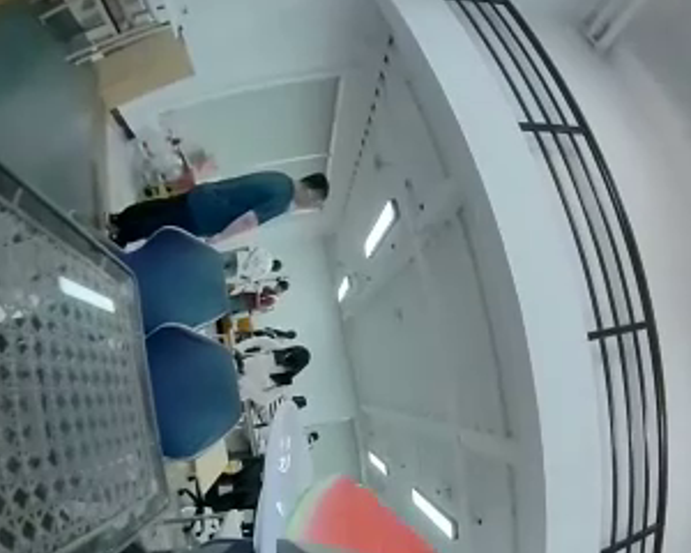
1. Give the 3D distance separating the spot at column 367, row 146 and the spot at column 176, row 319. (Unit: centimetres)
449.4 cm
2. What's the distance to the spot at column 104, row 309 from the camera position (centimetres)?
64.1 cm
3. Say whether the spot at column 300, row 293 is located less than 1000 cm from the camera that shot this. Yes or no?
Yes
